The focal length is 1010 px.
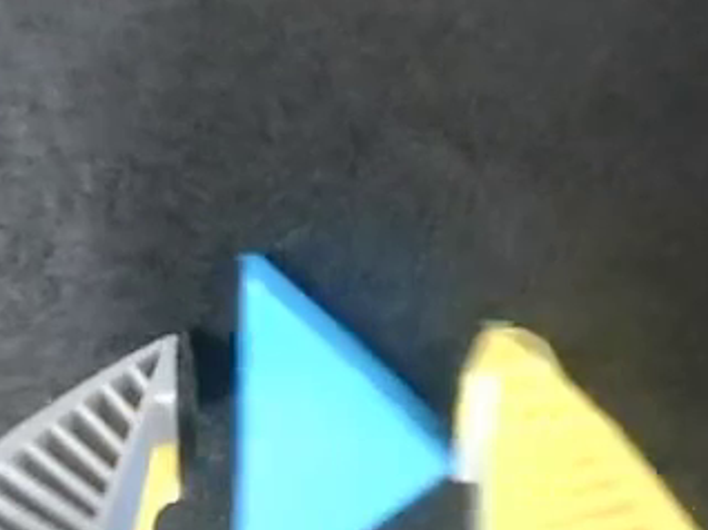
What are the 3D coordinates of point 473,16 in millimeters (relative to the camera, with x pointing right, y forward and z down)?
(10, 87, -21)

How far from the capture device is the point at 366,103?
0.295ft

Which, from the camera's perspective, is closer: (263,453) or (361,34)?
(361,34)

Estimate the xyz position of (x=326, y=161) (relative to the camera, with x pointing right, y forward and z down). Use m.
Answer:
(-0.003, 0.092, -0.009)

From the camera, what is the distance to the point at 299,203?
3.72 inches

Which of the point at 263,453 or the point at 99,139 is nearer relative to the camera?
the point at 99,139

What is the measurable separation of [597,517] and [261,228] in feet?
0.13

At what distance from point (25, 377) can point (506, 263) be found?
50mm

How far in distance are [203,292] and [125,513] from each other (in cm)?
2.2

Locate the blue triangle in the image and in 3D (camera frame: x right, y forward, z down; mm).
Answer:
(310, 435), at (-5, 109, 18)

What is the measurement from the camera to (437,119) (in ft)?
0.30

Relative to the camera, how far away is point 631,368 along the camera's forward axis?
0.11m

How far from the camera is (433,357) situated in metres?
0.11

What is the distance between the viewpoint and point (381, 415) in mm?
108

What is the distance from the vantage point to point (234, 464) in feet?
0.36

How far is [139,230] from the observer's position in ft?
0.31
